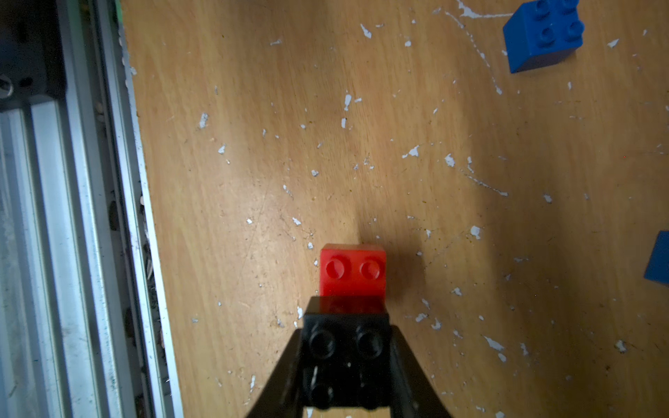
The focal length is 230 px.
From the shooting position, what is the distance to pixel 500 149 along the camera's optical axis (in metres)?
0.162

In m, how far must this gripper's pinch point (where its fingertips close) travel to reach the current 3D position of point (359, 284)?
0.022

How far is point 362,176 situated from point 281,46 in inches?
4.24

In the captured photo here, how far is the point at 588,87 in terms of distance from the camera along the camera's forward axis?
0.159 meters

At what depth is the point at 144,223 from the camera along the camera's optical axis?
0.671ft

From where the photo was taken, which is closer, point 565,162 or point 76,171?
point 565,162

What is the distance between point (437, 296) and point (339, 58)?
17.3cm

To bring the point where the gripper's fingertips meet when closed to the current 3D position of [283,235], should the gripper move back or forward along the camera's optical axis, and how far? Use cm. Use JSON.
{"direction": "forward", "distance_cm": 7.6}

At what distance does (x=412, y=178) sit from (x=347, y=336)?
11.7cm

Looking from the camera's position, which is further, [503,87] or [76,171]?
[76,171]

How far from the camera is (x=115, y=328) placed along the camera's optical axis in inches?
7.27

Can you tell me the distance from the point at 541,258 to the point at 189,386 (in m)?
0.268

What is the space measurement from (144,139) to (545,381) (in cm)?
33.2

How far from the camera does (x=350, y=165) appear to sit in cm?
16.8

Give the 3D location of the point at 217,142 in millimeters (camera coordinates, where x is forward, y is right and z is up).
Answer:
(176, -91, 45)

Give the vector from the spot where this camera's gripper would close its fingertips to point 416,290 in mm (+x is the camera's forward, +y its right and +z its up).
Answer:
(70, 54, -4)

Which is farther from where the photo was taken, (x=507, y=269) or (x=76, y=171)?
(x=76, y=171)

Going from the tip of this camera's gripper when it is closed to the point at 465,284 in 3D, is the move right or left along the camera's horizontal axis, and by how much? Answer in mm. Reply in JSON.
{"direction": "right", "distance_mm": 87}

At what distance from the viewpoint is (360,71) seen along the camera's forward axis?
0.553ft

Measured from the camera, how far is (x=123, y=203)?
0.201 m

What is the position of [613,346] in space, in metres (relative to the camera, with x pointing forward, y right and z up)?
(0.157, 0.184, -0.088)

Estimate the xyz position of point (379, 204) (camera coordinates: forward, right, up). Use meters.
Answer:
(0.167, 0.029, 0.001)

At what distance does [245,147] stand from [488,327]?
0.210m

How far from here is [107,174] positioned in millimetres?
198

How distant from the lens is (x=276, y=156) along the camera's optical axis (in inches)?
6.78
